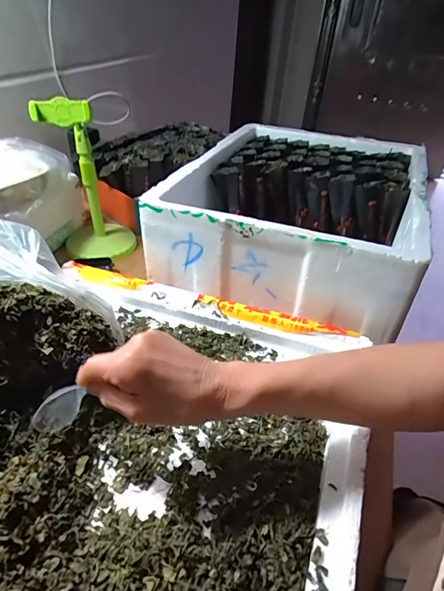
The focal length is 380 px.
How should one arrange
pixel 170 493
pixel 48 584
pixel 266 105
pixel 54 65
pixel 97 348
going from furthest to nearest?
1. pixel 266 105
2. pixel 54 65
3. pixel 97 348
4. pixel 170 493
5. pixel 48 584

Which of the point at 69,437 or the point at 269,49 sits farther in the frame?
the point at 269,49

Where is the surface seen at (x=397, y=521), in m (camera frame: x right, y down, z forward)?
(0.158, 0.205, 0.345)

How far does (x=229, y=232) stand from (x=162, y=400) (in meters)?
0.261

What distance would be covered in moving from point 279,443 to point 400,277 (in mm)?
228

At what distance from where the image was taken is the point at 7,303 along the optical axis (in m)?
0.356

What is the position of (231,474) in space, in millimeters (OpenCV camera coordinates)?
(9, 171, 365)

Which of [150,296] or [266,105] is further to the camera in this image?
[266,105]

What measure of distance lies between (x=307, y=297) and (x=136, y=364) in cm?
28.2

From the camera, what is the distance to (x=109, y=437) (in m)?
0.389

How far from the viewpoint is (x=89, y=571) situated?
0.297m

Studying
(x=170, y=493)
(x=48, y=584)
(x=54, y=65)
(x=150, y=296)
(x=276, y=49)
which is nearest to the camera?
(x=48, y=584)

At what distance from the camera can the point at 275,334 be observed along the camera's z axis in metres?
0.492

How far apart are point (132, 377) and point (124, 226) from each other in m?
0.545

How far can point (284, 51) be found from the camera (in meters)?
1.918

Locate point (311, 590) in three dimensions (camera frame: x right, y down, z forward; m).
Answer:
(0.065, 0.214, 0.277)

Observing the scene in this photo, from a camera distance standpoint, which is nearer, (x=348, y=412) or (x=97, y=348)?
(x=348, y=412)

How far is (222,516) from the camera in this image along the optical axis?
33.0cm

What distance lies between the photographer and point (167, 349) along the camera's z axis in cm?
29.7

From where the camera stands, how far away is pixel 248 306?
530mm

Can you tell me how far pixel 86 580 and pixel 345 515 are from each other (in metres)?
0.209

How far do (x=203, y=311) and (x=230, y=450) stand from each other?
0.635 ft

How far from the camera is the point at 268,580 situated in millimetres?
283
